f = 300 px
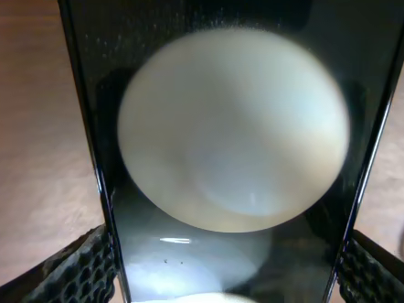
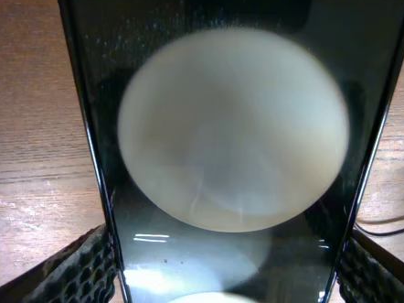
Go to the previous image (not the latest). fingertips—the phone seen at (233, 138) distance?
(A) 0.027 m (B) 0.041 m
(B)

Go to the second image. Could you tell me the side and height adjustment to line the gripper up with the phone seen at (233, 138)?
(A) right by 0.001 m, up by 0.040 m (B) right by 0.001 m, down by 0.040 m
(A)

